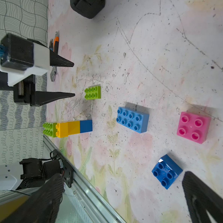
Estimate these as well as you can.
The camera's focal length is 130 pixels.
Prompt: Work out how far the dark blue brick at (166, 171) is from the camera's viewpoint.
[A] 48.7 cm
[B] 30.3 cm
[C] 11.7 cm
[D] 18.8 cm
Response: D

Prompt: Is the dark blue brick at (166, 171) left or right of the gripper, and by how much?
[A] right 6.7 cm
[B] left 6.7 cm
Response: A

